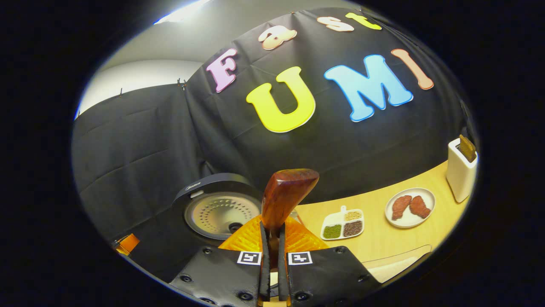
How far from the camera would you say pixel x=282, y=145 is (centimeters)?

73

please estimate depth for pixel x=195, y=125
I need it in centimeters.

101

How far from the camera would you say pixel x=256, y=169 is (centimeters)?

85

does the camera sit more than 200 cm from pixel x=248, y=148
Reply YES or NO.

NO

